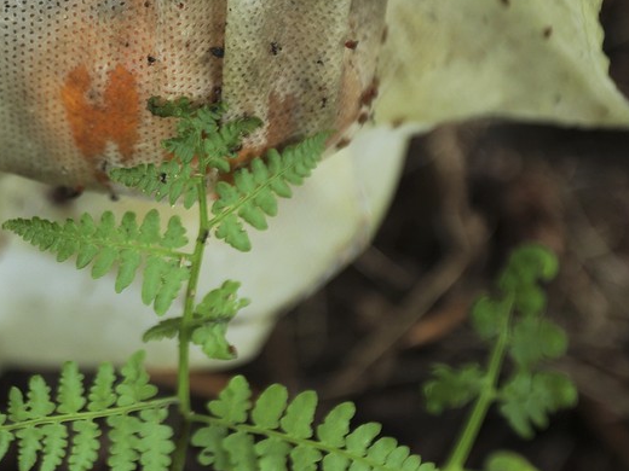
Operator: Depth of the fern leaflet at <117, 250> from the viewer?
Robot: about 433 millimetres
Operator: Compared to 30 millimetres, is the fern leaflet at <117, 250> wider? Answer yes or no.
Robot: no
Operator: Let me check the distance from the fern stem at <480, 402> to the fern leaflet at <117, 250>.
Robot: about 123 millimetres
